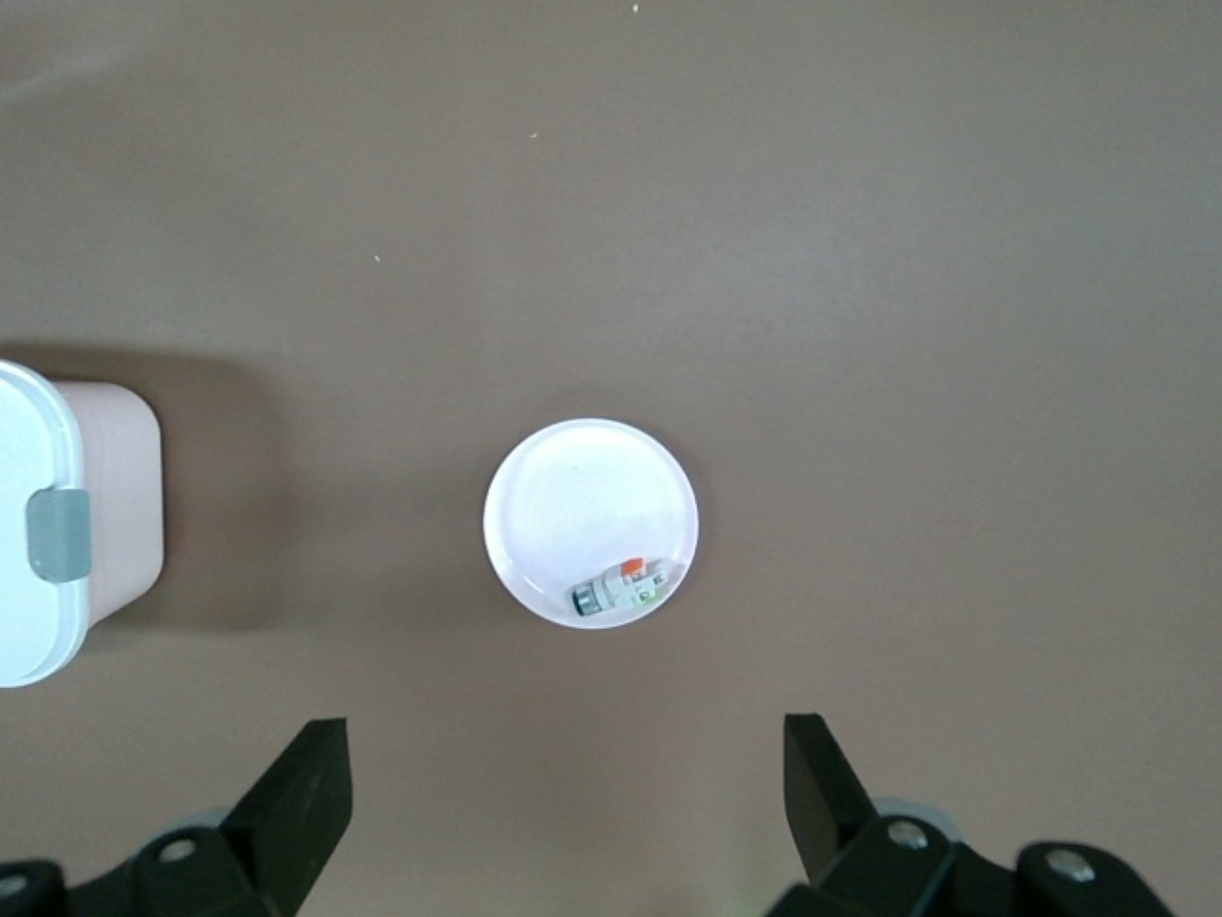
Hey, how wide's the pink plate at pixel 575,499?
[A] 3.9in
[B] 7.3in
B
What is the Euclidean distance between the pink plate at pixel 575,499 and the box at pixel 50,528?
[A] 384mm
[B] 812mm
A
